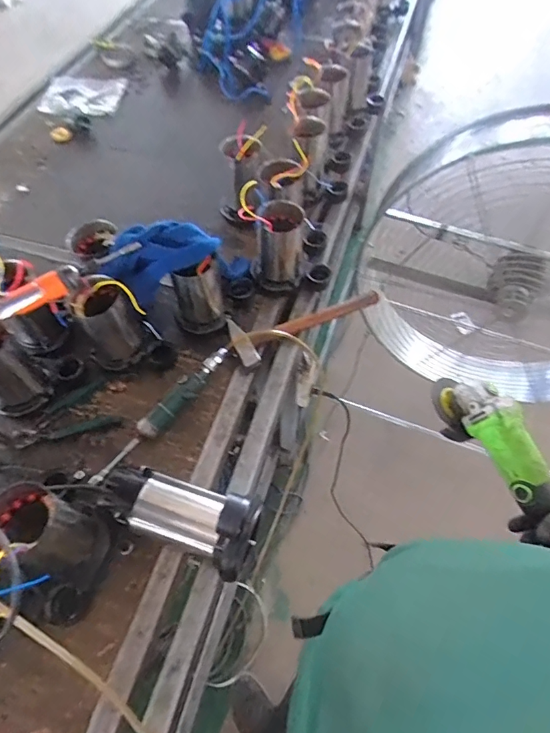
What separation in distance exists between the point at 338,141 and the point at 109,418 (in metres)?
1.006

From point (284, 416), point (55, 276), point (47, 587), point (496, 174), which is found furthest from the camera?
point (284, 416)

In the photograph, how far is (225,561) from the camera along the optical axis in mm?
605

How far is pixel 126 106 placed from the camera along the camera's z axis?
1381mm

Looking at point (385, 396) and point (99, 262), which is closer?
point (99, 262)

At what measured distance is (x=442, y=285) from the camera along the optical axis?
1253 mm

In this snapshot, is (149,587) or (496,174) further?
(496,174)

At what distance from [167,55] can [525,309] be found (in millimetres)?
1368

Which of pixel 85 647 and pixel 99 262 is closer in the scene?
pixel 85 647

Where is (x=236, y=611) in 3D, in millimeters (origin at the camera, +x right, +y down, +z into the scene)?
(-116, 740, 1327)

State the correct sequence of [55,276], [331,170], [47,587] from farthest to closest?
[331,170] > [55,276] > [47,587]

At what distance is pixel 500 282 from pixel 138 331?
83.7 cm

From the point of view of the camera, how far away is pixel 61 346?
0.871m

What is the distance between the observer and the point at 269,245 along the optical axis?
2.900 ft

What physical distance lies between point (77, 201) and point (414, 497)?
1.436m

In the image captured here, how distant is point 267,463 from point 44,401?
778 millimetres

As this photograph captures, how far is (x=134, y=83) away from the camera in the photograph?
1.447 m

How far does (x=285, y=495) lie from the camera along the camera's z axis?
58.78 inches

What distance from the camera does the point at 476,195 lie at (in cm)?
93.5

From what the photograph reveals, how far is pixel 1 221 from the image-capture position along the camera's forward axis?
3.590 feet

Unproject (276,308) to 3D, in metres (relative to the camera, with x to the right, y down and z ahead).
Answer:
(0.004, -0.127, 0.955)

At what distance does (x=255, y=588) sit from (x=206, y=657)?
228 millimetres

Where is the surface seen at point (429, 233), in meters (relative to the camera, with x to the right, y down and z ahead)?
(0.420, -0.362, 1.193)
